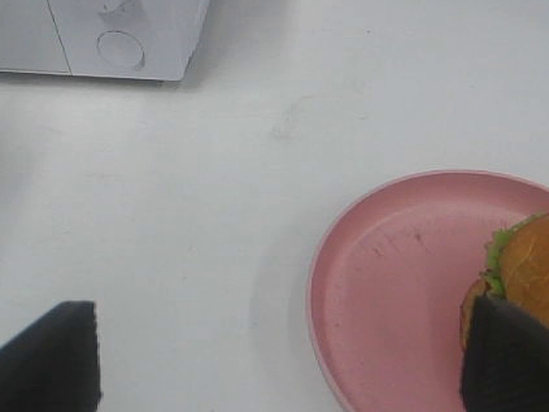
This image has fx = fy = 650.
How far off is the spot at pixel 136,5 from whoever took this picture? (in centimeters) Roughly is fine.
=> 47
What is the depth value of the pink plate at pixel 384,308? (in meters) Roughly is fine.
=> 0.40
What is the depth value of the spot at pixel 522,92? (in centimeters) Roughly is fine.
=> 54
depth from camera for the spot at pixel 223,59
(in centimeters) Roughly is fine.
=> 57
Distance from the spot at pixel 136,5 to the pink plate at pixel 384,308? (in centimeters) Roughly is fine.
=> 28
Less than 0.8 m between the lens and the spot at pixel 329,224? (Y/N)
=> Y
